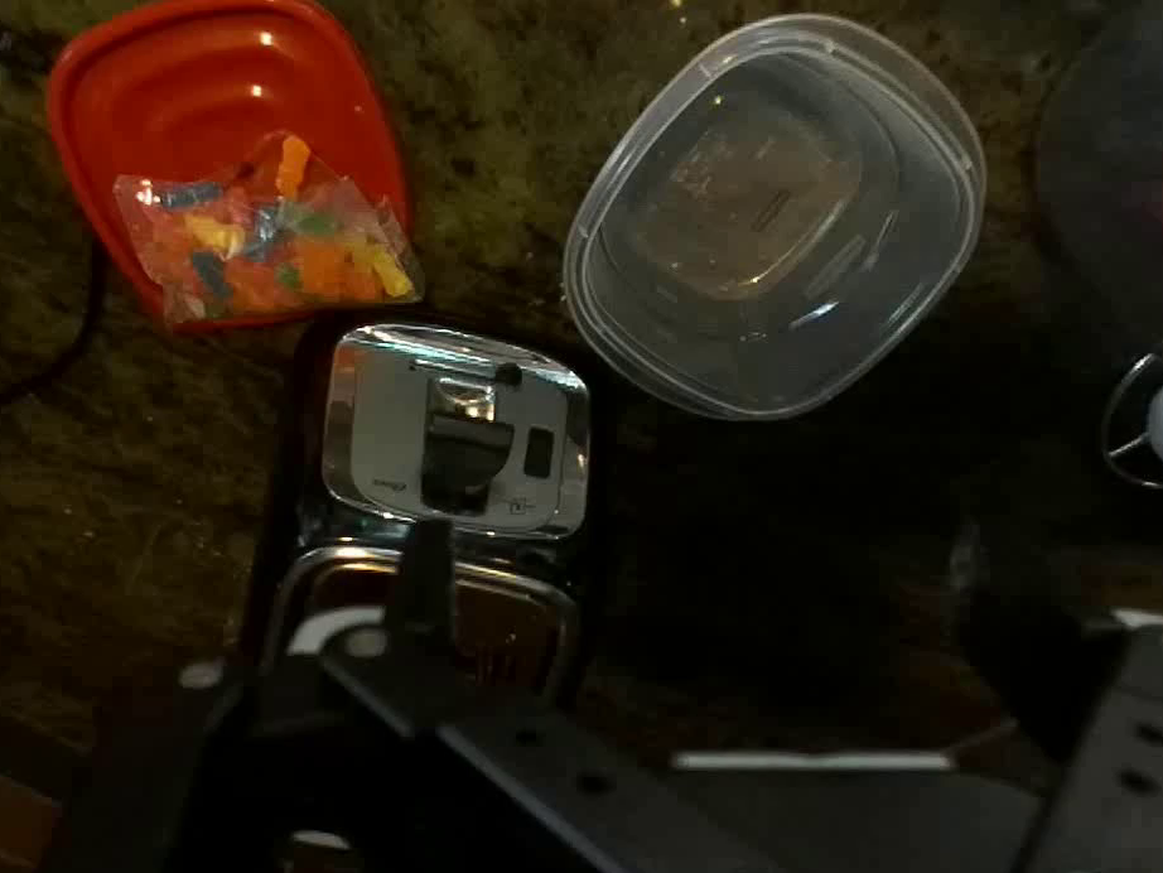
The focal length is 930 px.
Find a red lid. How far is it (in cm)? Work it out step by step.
Pixel: (198, 73)
Endpoints: (75, 189), (372, 84)
Span in pixels = √((372 − 75)² + (189 − 84)²) = 315 px
Real span ≈ 15.2 cm
Distance = focal length × real span ÷ span in pixels = 930 × 15.2 ÷ 315 = 44.9 cm
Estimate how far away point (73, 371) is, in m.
0.525
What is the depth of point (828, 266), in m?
0.470
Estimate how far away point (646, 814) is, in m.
0.078
